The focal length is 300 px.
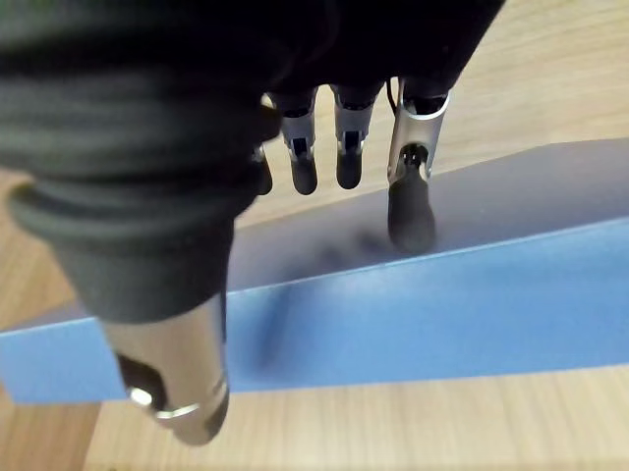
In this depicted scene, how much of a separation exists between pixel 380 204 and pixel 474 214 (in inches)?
2.45

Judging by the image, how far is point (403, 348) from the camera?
0.331ft

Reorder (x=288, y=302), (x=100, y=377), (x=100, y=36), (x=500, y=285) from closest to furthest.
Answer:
(x=100, y=36), (x=500, y=285), (x=288, y=302), (x=100, y=377)

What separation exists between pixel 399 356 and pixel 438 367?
0.52 inches

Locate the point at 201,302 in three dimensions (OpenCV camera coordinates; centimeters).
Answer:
(-2.1, 1.1, 6.1)

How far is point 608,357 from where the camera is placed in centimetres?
8.7

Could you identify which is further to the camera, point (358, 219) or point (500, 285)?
point (358, 219)

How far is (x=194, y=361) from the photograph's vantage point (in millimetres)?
65

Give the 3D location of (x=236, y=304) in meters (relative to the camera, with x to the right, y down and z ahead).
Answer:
(-0.027, 0.022, 0.114)

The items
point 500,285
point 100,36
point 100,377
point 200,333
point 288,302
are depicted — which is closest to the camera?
point 100,36

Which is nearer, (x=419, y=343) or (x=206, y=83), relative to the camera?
(x=206, y=83)

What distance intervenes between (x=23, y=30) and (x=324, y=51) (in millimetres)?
55

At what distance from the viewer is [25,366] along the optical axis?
160 millimetres

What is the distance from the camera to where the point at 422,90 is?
10.8 centimetres

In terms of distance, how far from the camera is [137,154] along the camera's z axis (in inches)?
1.73

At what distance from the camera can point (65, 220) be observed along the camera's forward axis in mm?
47

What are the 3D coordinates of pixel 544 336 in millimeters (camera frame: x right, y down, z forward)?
(71, 26, 88)

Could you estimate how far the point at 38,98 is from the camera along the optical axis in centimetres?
4.0

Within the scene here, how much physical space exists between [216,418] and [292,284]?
0.04 metres

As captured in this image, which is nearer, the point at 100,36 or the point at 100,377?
the point at 100,36

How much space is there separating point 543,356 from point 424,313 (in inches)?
1.52

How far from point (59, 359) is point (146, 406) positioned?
121 mm

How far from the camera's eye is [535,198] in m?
0.11
